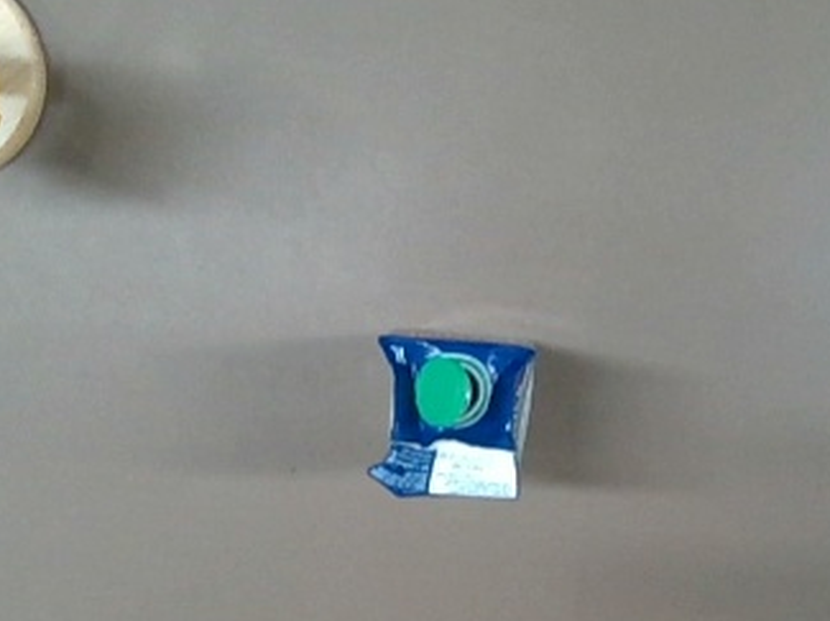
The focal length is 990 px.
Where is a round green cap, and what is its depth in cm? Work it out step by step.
Position in the image: (448, 389)
Edges: (449, 359), (449, 428)
Size in the image = 428 - 359 = 69 px
Real size ~ 3.0 cm
Distance from the camera = focal length * real size / size in the image = 990 * 3.0 / 69 = 43.0 cm
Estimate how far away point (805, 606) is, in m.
0.65
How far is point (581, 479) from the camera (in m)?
0.64
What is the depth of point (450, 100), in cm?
60.9
